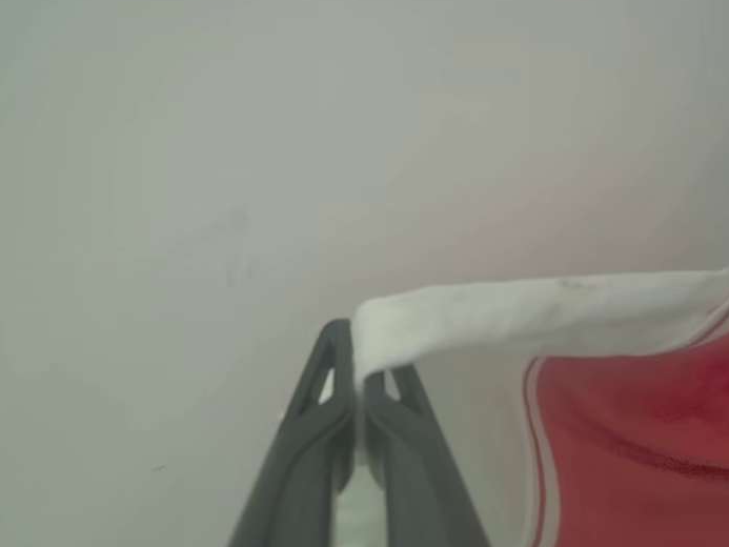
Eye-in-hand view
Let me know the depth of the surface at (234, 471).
34.9 cm
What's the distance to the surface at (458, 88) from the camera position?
29.1 cm
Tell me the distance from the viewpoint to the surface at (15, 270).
27.4 cm
